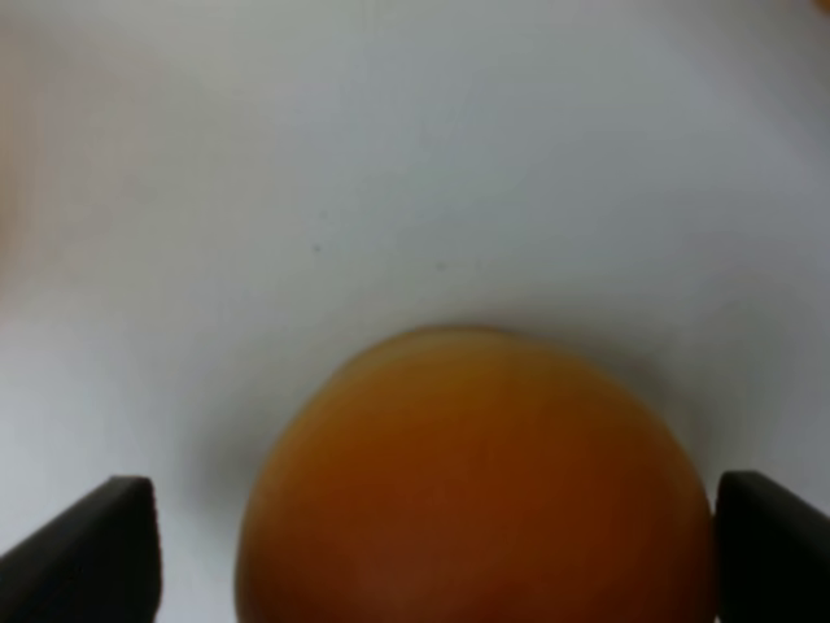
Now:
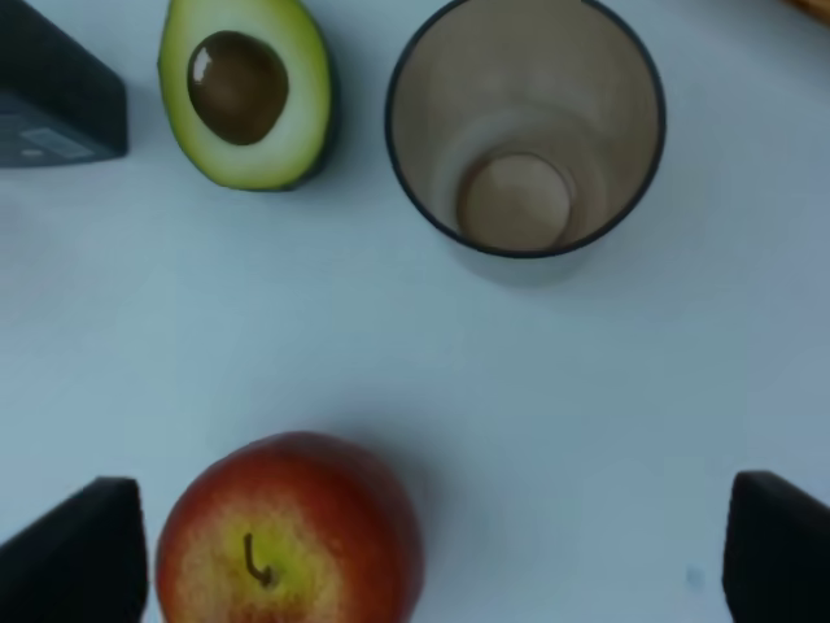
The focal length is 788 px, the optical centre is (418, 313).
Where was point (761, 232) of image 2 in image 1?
[394, 232]
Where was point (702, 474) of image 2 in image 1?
out of view
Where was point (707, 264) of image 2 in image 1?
[282, 292]
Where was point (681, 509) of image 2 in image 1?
out of view
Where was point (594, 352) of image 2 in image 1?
[54, 459]
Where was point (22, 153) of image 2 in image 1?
out of view
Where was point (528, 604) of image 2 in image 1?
out of view
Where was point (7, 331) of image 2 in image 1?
out of view
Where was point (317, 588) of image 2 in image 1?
out of view
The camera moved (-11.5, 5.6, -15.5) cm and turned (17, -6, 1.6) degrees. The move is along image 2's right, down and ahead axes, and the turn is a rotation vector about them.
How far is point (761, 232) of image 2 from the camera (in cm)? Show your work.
Match in image 1: (394, 232)
Lens distortion: small
Corrected for the turn = (394, 232) rotated by (-17, 6, -1.6) degrees = (479, 468)
Parallax in x = 479 − 761 = -282 px
Pixels from centre = 479 − 418 = 61 px
Depth = (focal length × move right − pixels from centre × move ahead) ÷ parallax = (788 × (-11.5) − 61 × (-15.5)) ÷ (-282) = (-9062 − (-945.5)) ÷ (-282) = -8116.5 ÷ (-282) = 28.8 cm
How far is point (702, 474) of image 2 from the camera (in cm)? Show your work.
Match in image 1: out of view, so can't triangulate
Depth by eye ≈ 28.7 cm
